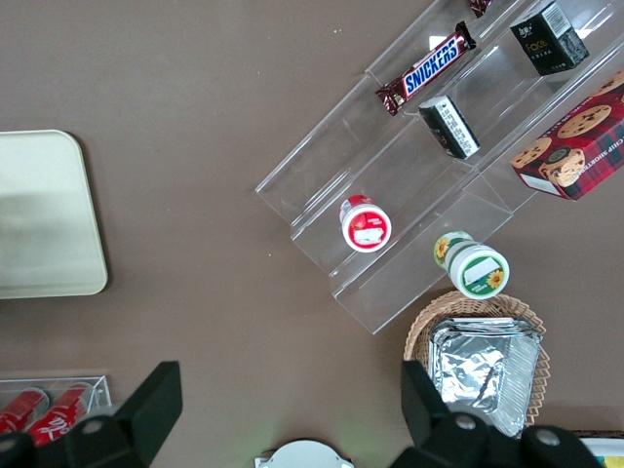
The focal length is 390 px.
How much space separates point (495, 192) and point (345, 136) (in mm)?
216

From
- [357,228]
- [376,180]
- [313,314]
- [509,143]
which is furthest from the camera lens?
[313,314]

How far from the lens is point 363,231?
0.395 metres

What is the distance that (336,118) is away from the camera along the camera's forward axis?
545mm

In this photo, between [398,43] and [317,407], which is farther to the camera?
[317,407]

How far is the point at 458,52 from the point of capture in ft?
1.498

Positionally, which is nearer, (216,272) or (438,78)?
(438,78)

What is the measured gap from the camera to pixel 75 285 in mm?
615

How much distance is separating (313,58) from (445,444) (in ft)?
1.702

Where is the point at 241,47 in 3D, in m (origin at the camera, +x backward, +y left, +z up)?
(-0.520, 0.103, 0.246)

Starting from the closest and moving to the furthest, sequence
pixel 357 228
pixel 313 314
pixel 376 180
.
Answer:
pixel 357 228, pixel 376 180, pixel 313 314

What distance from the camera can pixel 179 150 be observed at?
560 millimetres

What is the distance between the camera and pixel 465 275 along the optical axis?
1.219 ft

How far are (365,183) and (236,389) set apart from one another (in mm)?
421

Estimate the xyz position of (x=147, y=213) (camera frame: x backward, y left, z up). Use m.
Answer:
(-0.586, 0.257, 0.027)

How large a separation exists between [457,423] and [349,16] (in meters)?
0.529

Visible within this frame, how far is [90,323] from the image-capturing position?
641 mm

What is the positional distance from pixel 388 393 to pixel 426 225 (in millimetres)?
335

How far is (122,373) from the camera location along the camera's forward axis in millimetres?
669

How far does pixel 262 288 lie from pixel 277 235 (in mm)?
92

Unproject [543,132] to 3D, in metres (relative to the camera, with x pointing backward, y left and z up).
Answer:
(-0.493, -0.285, 0.126)

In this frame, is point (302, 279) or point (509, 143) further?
point (302, 279)

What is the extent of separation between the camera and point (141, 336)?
25.51 inches
